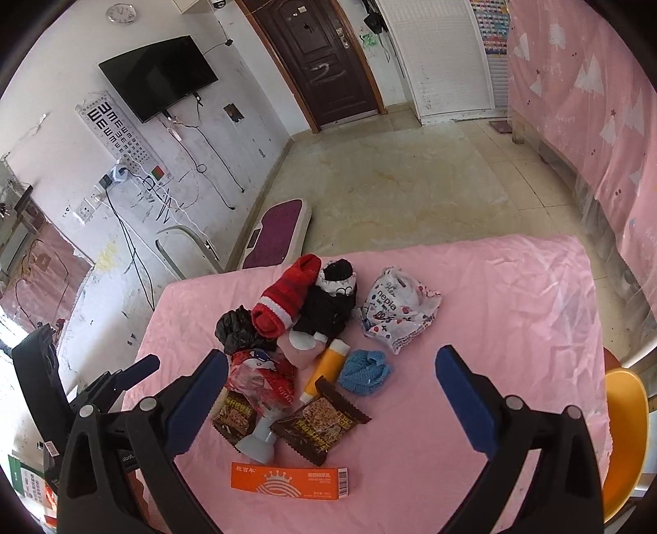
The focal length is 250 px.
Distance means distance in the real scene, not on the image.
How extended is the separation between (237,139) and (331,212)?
3.553 ft

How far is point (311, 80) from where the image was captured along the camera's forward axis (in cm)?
209.7

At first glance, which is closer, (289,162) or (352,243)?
(352,243)

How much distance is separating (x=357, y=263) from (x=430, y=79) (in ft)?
7.394

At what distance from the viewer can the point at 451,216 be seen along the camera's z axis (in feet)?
3.928

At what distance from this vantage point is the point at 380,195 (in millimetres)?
1502

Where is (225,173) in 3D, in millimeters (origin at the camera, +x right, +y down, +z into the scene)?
(-755, -773, 1611)

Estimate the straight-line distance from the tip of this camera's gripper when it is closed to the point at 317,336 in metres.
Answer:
0.068

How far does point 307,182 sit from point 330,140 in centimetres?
75.8

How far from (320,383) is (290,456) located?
0.073 metres

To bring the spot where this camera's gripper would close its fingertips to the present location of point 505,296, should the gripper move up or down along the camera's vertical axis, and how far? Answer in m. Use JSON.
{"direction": "up", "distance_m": 0.023}

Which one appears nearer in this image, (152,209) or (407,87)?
(152,209)

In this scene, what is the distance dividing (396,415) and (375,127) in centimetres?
259.2

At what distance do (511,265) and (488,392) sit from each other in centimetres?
15.8

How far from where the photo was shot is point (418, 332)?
172 mm

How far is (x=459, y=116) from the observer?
170.0 cm

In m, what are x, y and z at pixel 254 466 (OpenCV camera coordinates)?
(-0.057, 0.142, 0.148)

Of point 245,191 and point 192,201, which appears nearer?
point 192,201

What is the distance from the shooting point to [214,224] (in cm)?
149.4

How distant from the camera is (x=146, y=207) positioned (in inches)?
39.98

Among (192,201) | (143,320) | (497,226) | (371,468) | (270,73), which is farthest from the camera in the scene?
(270,73)

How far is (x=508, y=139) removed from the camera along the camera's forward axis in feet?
4.468

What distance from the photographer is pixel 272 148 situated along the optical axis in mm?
2283

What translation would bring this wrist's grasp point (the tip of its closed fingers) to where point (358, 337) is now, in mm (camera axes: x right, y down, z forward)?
(23, 12, 80)

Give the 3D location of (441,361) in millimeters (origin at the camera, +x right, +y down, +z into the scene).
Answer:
(48, 35, 96)

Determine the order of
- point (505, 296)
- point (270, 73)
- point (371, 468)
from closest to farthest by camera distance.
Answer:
1. point (371, 468)
2. point (505, 296)
3. point (270, 73)

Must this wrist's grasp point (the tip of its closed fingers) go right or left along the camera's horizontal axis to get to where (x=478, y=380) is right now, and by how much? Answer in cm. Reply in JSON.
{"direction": "right", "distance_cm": 5.3}
